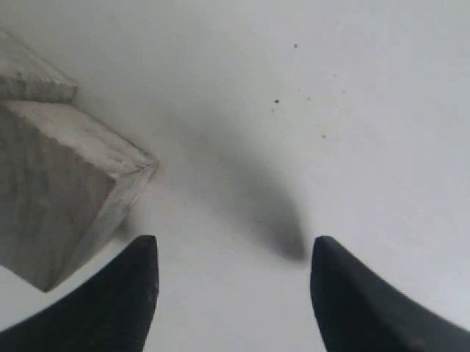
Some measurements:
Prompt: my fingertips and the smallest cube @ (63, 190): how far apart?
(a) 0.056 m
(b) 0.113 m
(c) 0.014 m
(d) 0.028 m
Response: a

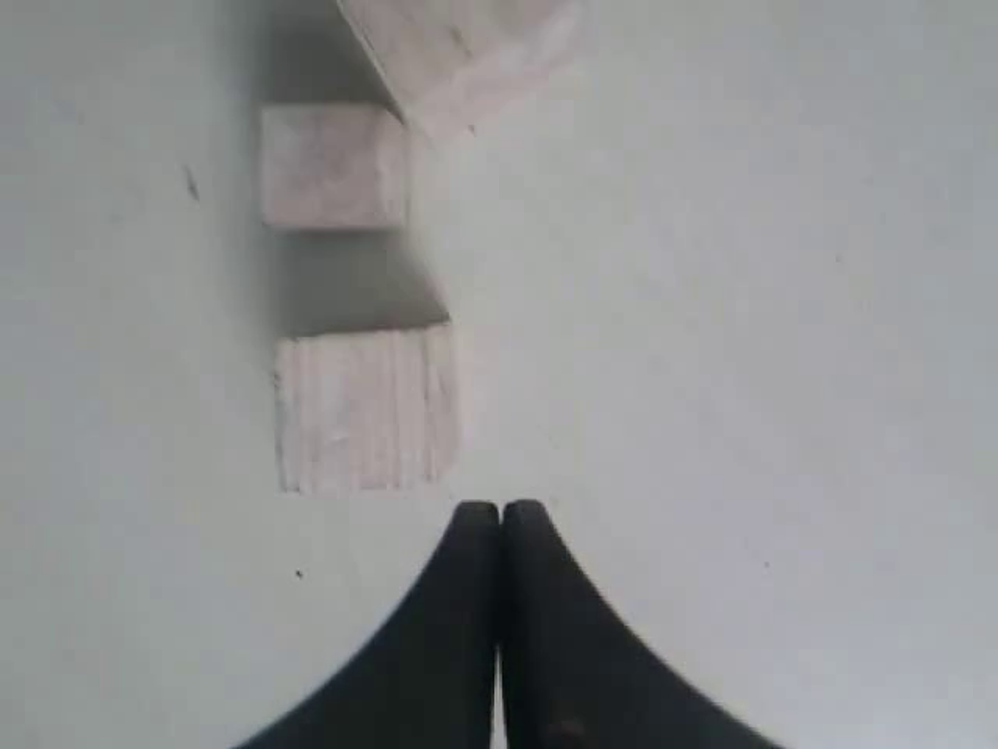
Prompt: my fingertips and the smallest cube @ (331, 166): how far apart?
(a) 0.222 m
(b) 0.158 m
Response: b

